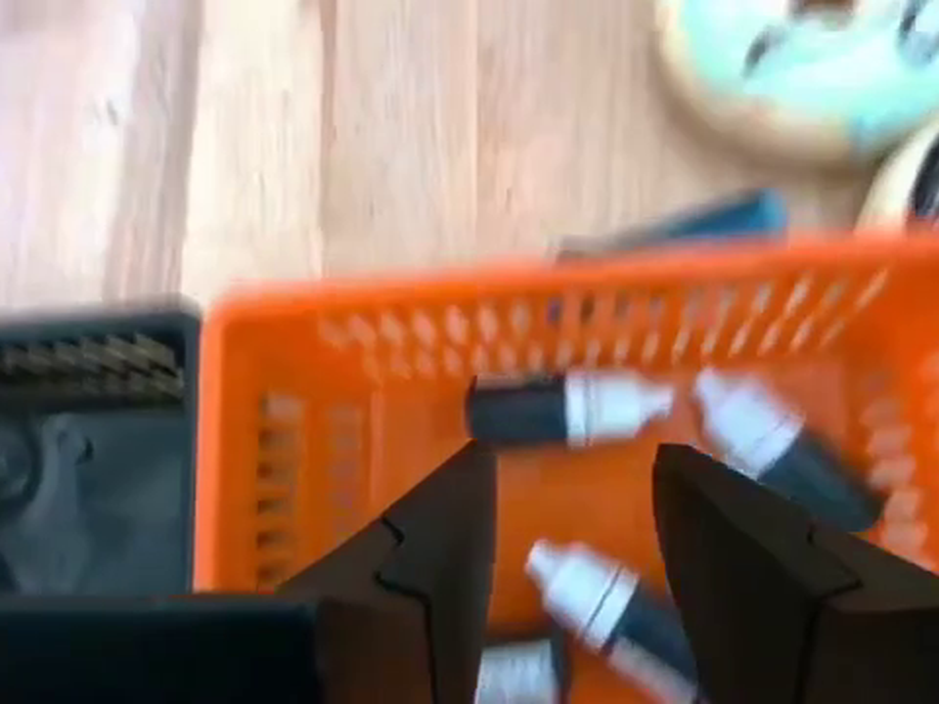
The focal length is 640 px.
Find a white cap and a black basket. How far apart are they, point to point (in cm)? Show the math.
White cap: pixel (615, 401), depth ≈ 15.1 cm
Black basket: pixel (2, 380), depth ≈ 17.0 cm
Difference in the image plane ≈ 16.2 cm
Depth difference = 17.0 − 15.1 = 1.9 cm
Total distance = √(difference in the image plane² + depth difference²) = √(16.2² + 1.9²) = 16.3 cm
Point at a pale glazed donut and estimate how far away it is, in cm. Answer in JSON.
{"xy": [810, 85], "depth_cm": 14.7}
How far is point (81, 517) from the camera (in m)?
0.19
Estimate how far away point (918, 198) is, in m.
0.14
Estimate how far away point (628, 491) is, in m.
0.16
